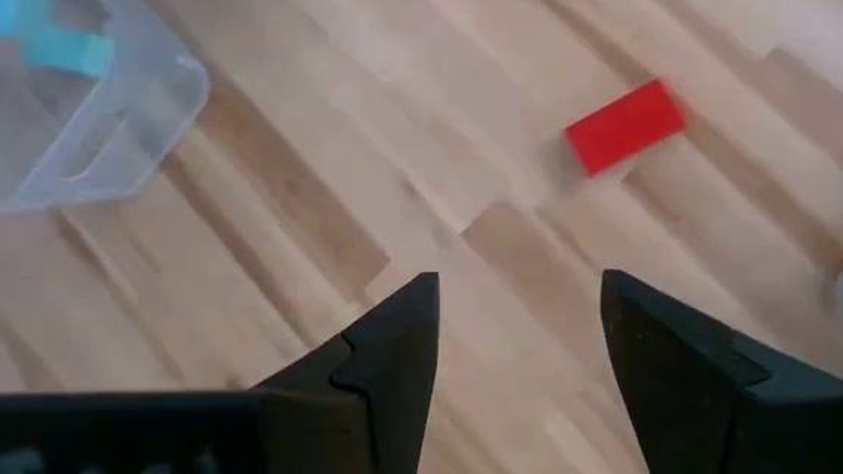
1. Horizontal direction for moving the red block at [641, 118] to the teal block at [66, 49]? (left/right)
left
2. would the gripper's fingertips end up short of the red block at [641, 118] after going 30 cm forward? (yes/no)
No
